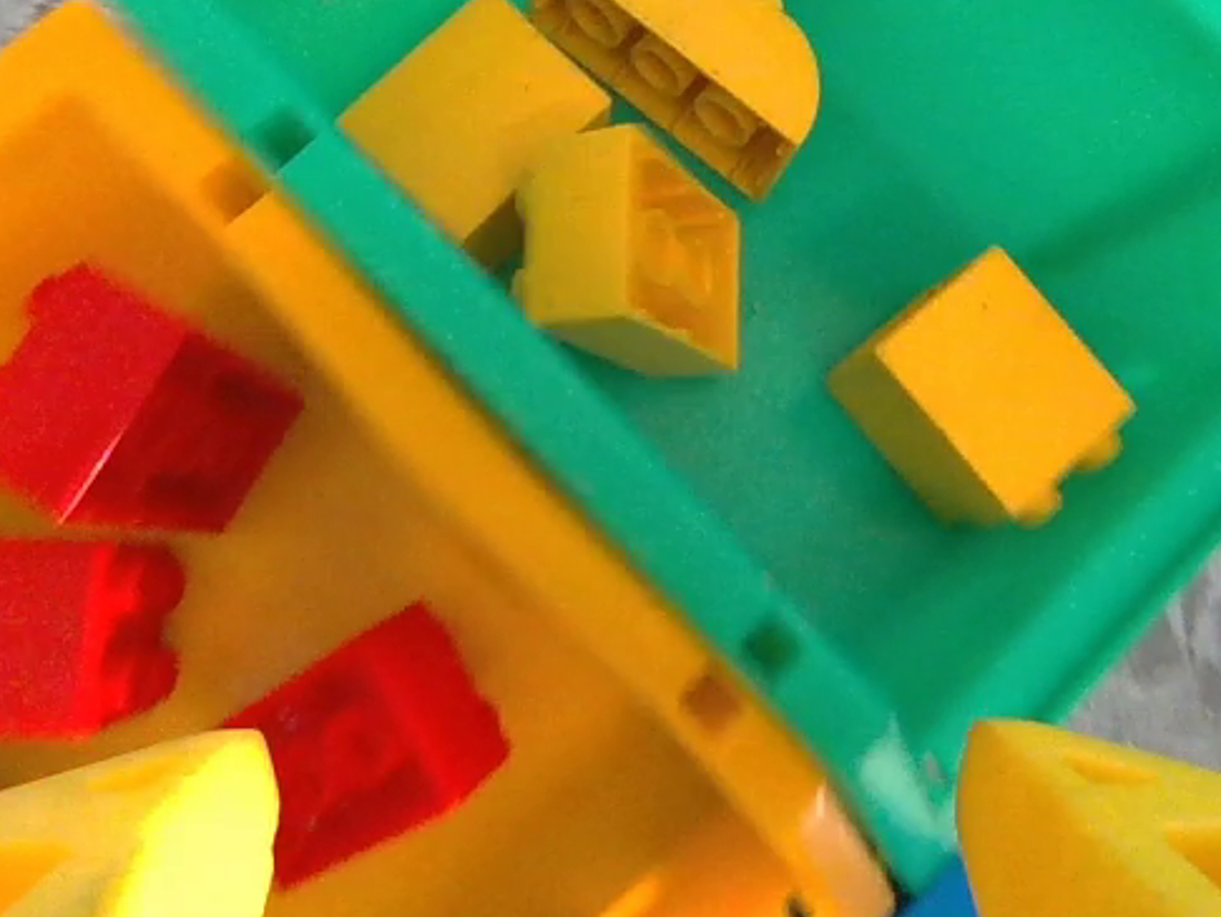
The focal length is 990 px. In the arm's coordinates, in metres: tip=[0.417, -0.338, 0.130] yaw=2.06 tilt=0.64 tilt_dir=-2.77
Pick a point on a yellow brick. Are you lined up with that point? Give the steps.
Yellow brick: at (978, 395)
Going straight down, the gripper lands at: (567, 689)
Offset right in the image: about 0.071 m
Offset up in the image: about 0.052 m
Image right, in the arm's axes = (cos(yaw), sin(yaw)) = (cos(2.06), sin(2.06)) = (-0.470, 0.883)
Image up, in the arm's axes = (-sin(yaw), cos(yaw)) = (-0.883, -0.470)
Move = offset right * image right + offset up * image up = 0.071 * (-0.470, 0.883) + 0.052 * (-0.883, -0.470) = (-0.079, 0.038) m
New position = tip + move = (0.417, -0.338) + (-0.079, 0.038) = (0.338, -0.300) m
Length of the move = sqrt((-0.079)^2 + 0.038^2) = 0.088 m
Lined up (within 0.02 m)? 0.088 >= 0.02, so no
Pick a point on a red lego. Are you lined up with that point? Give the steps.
Red lego: at (119, 420)
Going straight down, the gripper lands at: (567, 689)
Offset right in the image: about -0.063 m
Offset up in the image: about 0.041 m
Image right, in the arm's axes = (cos(yaw), sin(yaw)) = (cos(2.06), sin(2.06)) = (-0.470, 0.883)
Image up, in the arm's axes = (-sin(yaw), cos(yaw)) = (-0.883, -0.470)
Move = offset right * image right + offset up * image up = -0.063 * (-0.470, 0.883) + 0.041 * (-0.883, -0.470) = (-0.007, -0.075) m
New position = tip + move = (0.417, -0.338) + (-0.007, -0.075) = (0.410, -0.413) m
Length of the move = sqrt((-0.007)^2 + (-0.075)^2) = 0.075 m
Lined up (within 0.02 m)? 0.075 >= 0.02, so no
